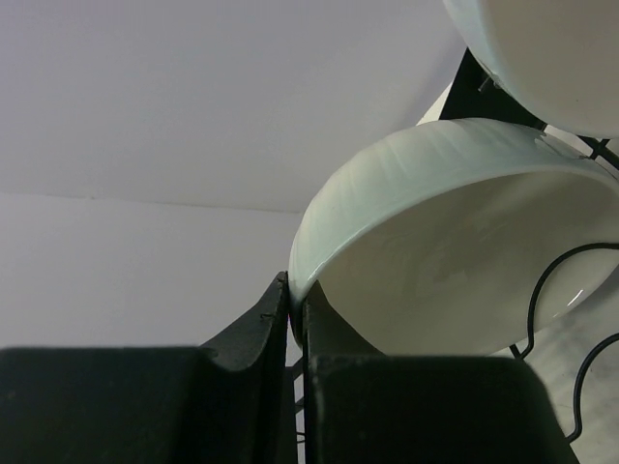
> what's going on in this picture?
a dark gripper is at the rim of a white bowl tipped on its side, with another white dish at the top right and some bent black wires nearby.
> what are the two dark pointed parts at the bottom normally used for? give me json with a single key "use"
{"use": "grasping and holding objects"}
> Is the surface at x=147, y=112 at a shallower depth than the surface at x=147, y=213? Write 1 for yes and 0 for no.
1
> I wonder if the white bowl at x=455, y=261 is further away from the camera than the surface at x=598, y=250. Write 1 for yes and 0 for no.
1
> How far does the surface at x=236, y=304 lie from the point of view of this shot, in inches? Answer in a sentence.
I'd say 22.7 inches.
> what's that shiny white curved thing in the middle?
it's a white bowl turned on its side.
